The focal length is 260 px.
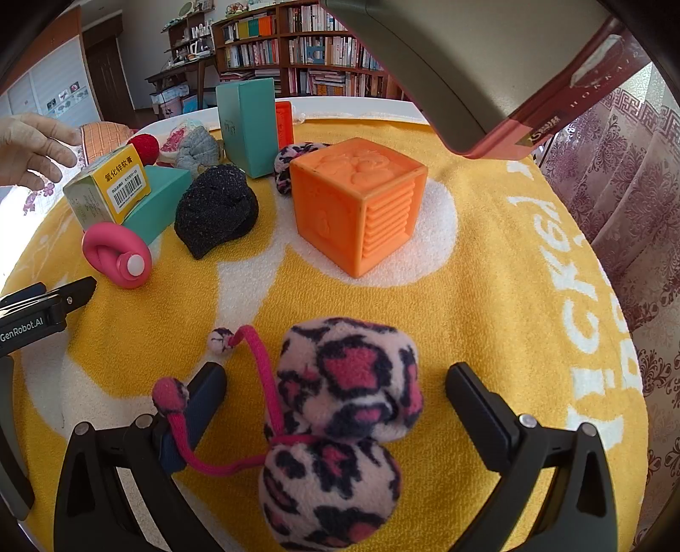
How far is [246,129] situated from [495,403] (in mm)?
236

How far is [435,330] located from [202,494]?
149 mm

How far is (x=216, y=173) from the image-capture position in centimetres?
14.6

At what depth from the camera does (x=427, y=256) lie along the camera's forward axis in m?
0.165

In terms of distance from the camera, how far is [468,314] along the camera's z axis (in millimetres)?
139

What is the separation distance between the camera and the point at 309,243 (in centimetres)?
17.1

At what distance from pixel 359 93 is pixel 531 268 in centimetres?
161.5

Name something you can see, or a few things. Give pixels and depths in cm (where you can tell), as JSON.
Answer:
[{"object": "large dark container", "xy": [468, 64]}, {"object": "orange cube", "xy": [357, 200], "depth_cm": 11.2}, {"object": "upright teal box", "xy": [247, 123], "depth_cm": 17.2}, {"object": "leopard-print plush", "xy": [349, 391]}]

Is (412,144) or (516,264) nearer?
(516,264)

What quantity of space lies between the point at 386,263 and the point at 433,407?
0.295 ft

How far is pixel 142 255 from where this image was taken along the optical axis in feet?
0.453

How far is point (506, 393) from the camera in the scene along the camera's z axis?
109 mm

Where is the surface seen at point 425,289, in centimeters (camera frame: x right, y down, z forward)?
(5.4, 0.0, 15.0)

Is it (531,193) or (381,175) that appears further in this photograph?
(531,193)

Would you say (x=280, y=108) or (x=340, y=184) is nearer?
(x=340, y=184)

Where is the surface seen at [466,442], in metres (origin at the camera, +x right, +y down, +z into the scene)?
(0.063, 0.072, 0.097)

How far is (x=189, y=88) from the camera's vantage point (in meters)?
2.029

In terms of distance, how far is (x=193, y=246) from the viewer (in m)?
0.155
